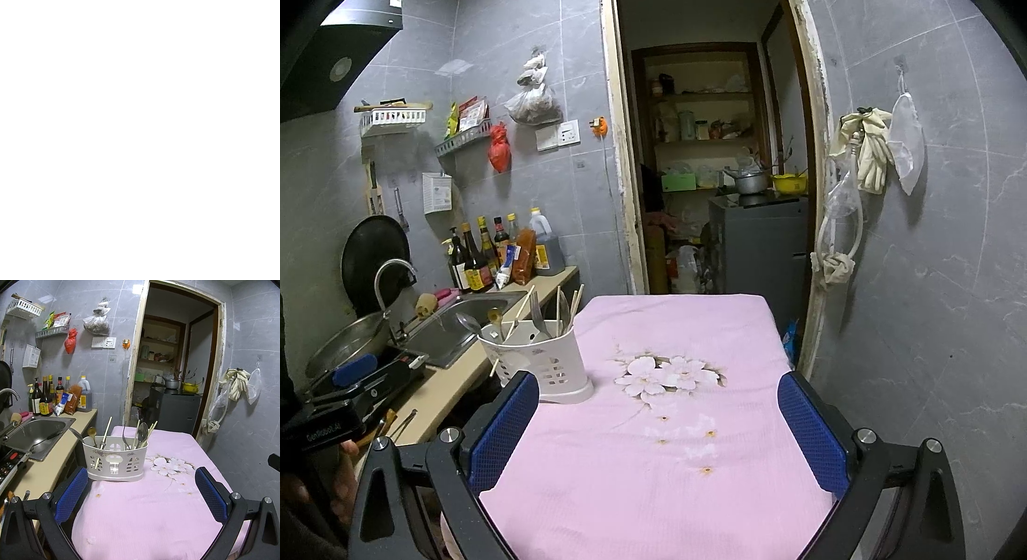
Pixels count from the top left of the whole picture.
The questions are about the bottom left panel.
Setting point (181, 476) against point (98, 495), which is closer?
point (98, 495)

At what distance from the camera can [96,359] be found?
2.790 feet

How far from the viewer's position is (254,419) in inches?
26.01

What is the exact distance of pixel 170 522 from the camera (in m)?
0.252

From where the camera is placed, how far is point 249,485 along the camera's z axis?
59.7 cm

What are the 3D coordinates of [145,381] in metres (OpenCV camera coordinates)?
(0.090, -0.637, 2.150)

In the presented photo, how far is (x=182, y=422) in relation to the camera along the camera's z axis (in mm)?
1521

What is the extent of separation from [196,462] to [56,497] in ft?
1.866

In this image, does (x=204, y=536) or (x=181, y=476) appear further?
(x=181, y=476)

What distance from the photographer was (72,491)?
7.5cm

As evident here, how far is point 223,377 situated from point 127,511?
3.653ft

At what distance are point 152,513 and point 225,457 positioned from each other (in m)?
0.958

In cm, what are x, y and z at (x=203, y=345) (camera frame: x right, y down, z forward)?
(81.7, -99.7, 138.6)

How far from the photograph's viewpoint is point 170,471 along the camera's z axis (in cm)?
44.8

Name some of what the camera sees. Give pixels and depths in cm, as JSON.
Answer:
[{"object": "steel sink", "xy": [35, 433], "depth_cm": 67.4}, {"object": "white slotted utensil caddy", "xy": [115, 461], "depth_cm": 34.7}, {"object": "pink tablecloth", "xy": [154, 506], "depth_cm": 30.1}, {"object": "counter", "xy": [46, 474], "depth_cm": 32.7}]

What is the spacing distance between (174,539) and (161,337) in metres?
2.502

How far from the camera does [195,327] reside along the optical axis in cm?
153.8

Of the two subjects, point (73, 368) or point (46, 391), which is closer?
point (46, 391)
